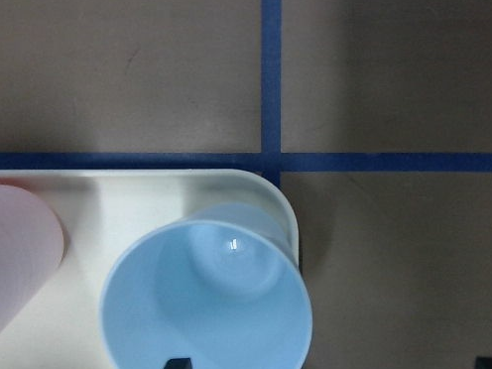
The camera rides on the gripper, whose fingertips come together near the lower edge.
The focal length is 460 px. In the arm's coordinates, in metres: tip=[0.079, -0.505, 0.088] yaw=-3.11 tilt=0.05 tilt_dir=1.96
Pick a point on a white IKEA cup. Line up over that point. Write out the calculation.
White IKEA cup: pixel (23, 237)
Where the gripper would land: (322, 278)
Error right in the picture ≈ -0.134 m
Error up in the picture ≈ 0.038 m
Picture right, in the arm's axes = (cos(yaw), sin(yaw)) = (cos(-3.11), sin(-3.11)) = (-1.000, -0.032)
Picture up, in the arm's axes = (-sin(yaw), cos(yaw)) = (0.032, -1.000)
Move = error right * picture right + error up * picture up = -0.134 * (-1.000, -0.032) + 0.038 * (0.032, -1.000) = (0.135, -0.034) m
New position = tip + move = (0.079, -0.505) + (0.135, -0.034) = (0.214, -0.539) m
Distance to move = sqrt(0.135^2 + (-0.034)^2) = 0.139 m
Lined up to begin with (within 0.02 m)? 0.139 >= 0.02, so no
